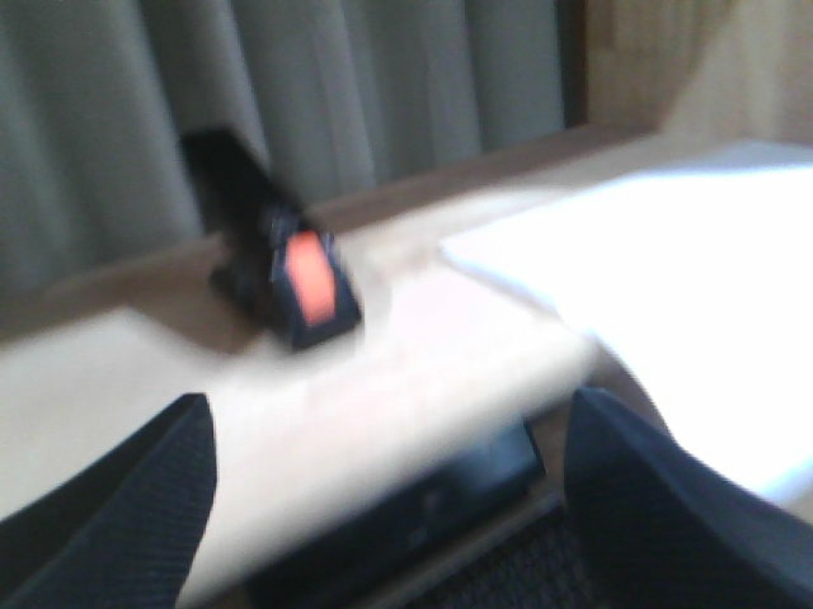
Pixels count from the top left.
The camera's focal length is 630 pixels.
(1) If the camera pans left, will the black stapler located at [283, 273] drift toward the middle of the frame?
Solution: yes
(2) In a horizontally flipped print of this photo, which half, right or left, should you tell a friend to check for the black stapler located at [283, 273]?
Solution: right
